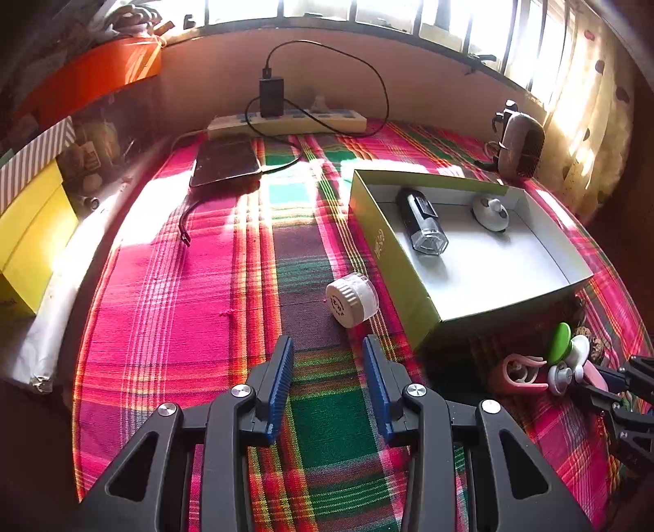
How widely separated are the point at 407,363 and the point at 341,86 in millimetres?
506

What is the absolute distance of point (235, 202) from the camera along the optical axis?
212mm

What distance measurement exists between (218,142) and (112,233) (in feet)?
0.623

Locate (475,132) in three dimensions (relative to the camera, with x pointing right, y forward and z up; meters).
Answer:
(0.396, 0.503, 0.387)

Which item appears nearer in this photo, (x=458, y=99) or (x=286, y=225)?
(x=286, y=225)

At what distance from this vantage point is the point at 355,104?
1.421 ft

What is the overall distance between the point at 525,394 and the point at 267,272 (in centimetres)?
19.9

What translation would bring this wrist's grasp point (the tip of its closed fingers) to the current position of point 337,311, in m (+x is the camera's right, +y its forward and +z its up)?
(0.006, 0.010, 0.016)

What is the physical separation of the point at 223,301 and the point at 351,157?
0.240 m

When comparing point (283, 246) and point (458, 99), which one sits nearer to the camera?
point (283, 246)

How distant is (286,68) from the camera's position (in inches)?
13.75

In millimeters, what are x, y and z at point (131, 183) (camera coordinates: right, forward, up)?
(-272, 254, 131)

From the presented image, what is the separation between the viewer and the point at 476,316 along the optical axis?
11.5 centimetres

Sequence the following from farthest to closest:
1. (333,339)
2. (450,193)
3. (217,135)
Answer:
(217,135)
(450,193)
(333,339)

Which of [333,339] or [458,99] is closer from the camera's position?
[333,339]

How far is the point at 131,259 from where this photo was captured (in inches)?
6.40

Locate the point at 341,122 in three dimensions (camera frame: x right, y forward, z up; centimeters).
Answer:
(2.3, 34.8, 24.8)

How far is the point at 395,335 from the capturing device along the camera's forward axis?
0.144 metres

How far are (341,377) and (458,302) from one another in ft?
0.325

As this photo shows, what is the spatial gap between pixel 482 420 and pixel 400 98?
1.924 ft

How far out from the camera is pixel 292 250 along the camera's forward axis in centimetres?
18.2

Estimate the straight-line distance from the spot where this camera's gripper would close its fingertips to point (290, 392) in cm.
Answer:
3.2

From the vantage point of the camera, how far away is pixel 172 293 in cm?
14.8

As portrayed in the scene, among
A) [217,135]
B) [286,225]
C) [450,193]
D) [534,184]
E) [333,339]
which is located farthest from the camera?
[534,184]

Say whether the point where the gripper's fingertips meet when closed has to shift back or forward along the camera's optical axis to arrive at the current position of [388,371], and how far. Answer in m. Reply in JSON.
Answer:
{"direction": "back", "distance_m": 0.041}

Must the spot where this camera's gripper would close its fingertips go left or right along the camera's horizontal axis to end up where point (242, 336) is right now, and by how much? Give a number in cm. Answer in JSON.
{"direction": "left", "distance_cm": 4.8}

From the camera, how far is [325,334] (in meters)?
0.141
